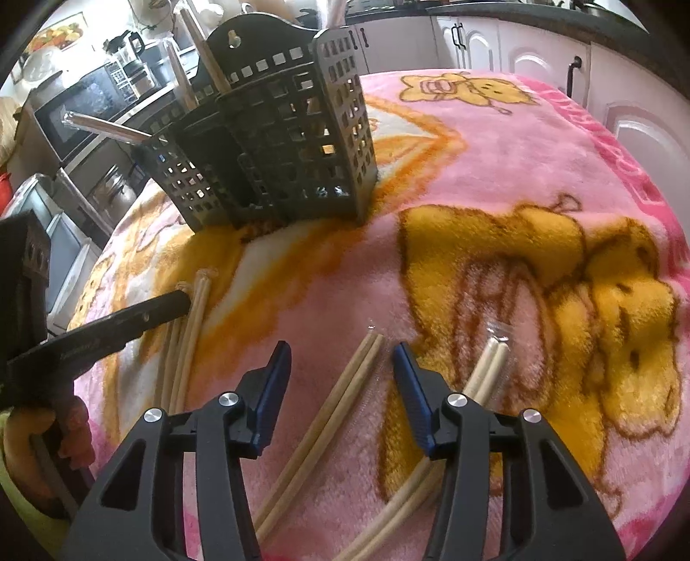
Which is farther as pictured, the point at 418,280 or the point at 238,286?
the point at 238,286

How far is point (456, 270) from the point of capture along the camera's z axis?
132 millimetres

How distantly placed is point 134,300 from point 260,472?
21.0 cm

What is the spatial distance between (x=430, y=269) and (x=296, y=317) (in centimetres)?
7.7

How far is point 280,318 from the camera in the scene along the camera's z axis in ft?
0.48

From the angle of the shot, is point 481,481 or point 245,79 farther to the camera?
point 245,79

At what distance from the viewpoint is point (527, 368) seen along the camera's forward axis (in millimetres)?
94

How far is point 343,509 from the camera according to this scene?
0.272 ft

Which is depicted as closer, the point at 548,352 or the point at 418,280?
the point at 548,352

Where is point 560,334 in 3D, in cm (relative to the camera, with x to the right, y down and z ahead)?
(10.6, 2.4, 9.4)

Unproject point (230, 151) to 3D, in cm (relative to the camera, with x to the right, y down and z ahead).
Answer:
(-7.1, -8.5, 14.3)

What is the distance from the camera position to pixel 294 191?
0.16m

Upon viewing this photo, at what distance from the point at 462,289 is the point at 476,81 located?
1.305 feet

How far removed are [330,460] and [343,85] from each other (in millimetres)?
188

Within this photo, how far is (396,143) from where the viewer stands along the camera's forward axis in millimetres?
215

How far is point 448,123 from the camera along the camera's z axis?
8.63 inches

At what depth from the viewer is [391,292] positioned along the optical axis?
0.14 meters

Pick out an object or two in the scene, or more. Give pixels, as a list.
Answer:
- microwave (82, 108)
